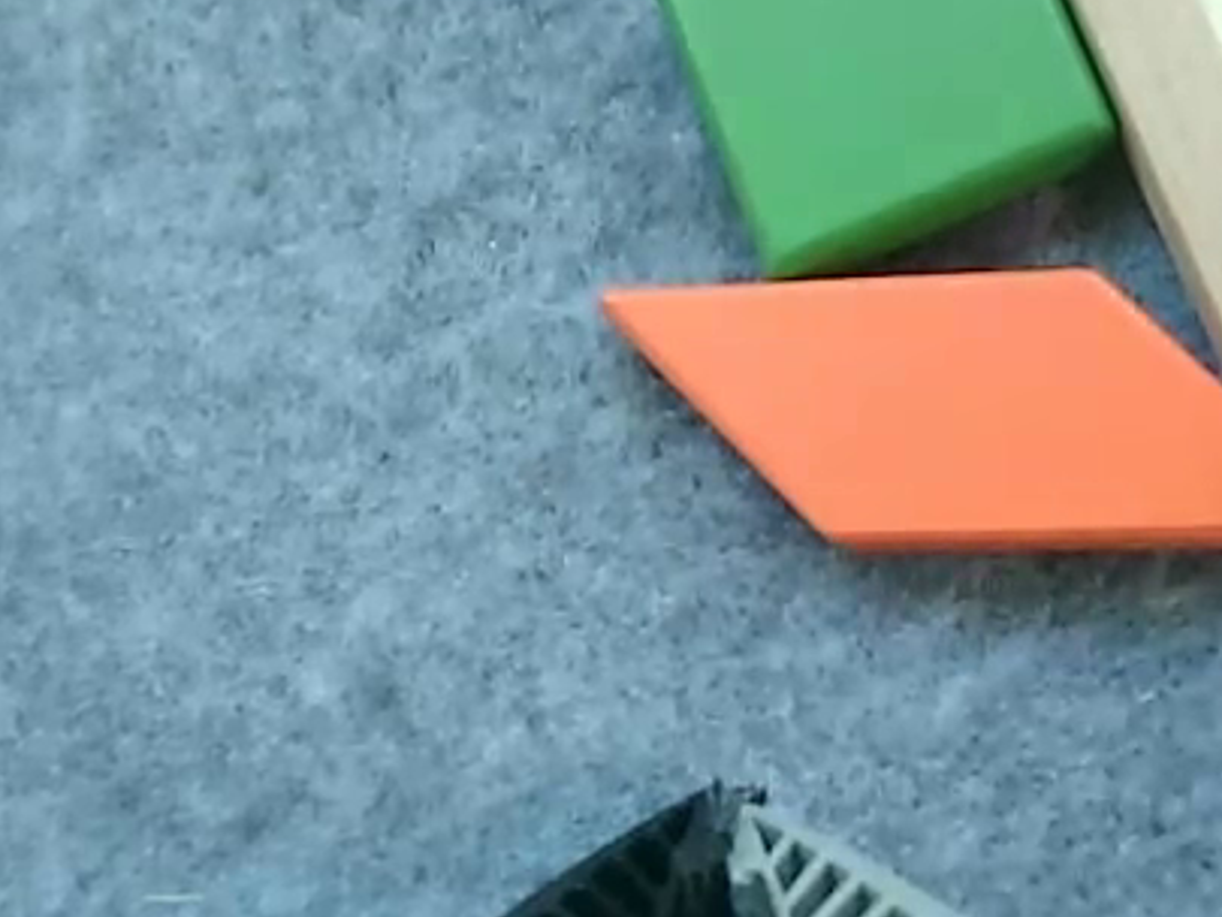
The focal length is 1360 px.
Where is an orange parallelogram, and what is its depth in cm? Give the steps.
Pixel: (1006, 408)
Edge pixels: (985, 276), (985, 547)
Size in pixels = 547 - 276 = 271 px
Physical size: about 2.5 cm
Depth = focal length * physical size / size in pixels = 1360 * 2.5 / 271 = 12.5 cm
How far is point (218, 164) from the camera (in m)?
0.153
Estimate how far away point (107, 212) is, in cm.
15.6
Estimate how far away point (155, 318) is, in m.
0.153
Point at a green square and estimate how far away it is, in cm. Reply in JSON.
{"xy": [885, 52], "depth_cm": 12.8}
